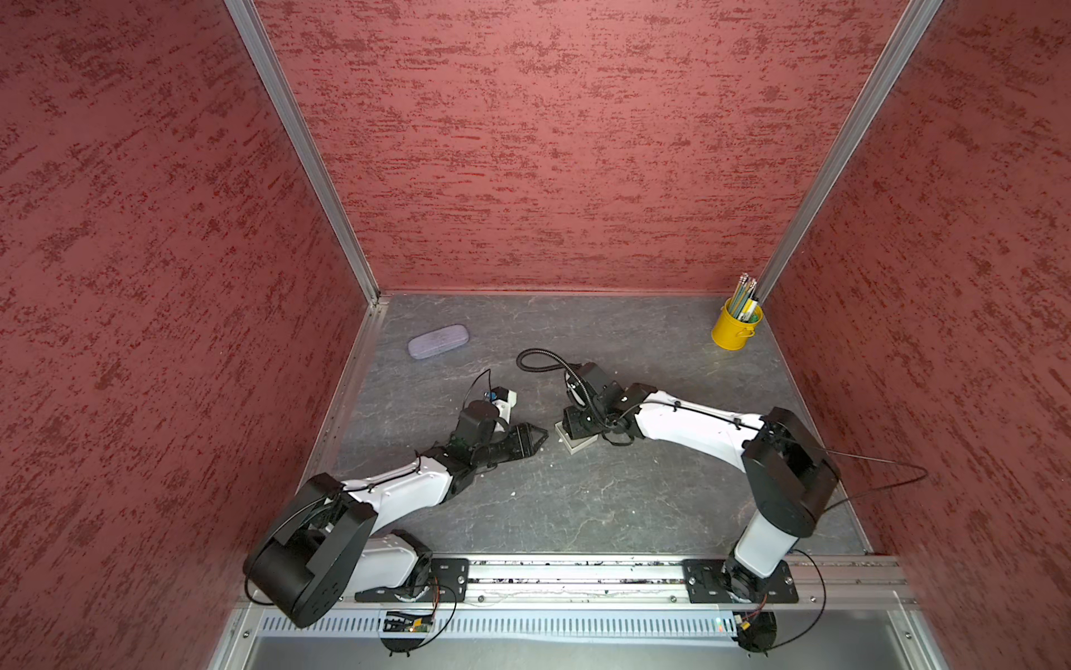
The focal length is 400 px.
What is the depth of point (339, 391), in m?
1.068
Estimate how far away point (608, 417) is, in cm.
66.1
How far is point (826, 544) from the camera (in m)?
0.809
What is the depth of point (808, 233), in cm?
105.1
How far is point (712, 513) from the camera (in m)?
0.840
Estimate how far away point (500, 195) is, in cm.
99.8
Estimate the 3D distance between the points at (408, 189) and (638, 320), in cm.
71.1
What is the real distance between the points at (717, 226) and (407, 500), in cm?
97.9
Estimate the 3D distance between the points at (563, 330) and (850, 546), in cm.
78.7
